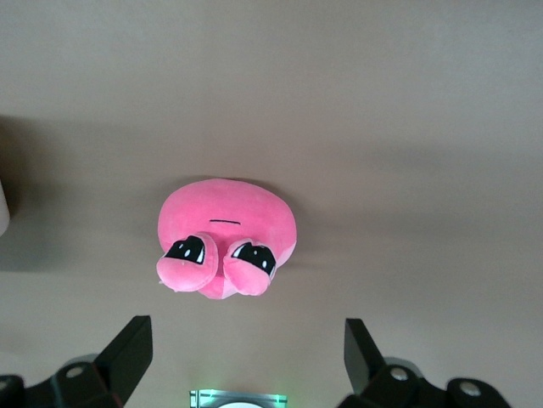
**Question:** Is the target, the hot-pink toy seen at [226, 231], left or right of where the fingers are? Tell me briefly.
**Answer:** The hot-pink toy seen at [226, 231]? left.

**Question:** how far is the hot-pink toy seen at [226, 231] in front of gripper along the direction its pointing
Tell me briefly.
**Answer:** Around 0.200 meters to go.

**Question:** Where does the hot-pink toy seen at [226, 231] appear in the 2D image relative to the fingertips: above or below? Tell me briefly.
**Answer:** The hot-pink toy seen at [226, 231] appears above the fingertips in the 2D image.

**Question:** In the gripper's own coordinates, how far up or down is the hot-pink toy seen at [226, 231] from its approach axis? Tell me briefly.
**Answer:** 0.008 meters up.

